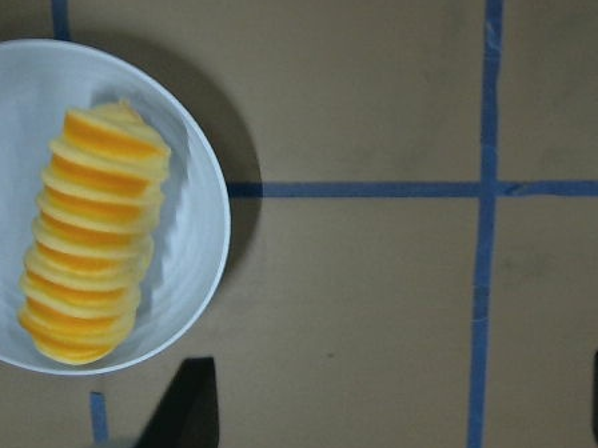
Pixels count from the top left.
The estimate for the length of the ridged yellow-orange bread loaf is 0.153 m.
